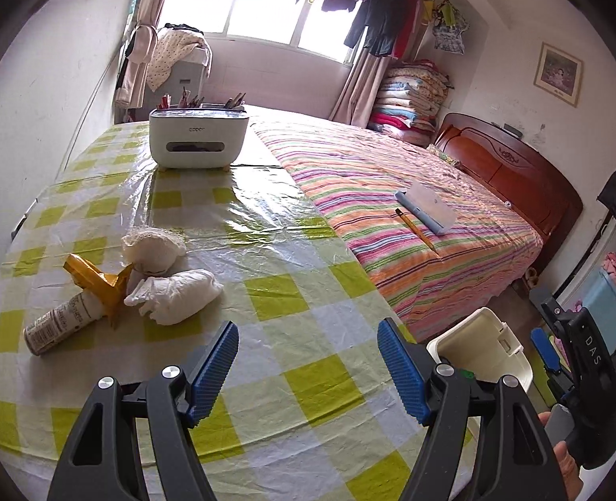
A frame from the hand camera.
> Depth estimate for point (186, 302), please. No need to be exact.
19 cm
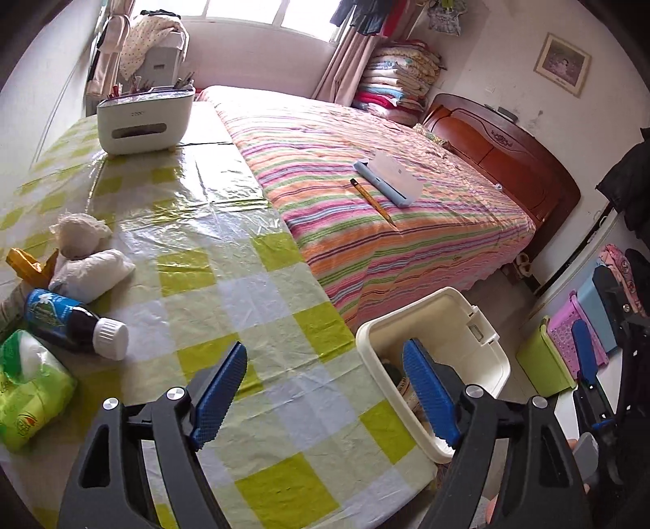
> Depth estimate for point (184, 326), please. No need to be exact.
19 cm
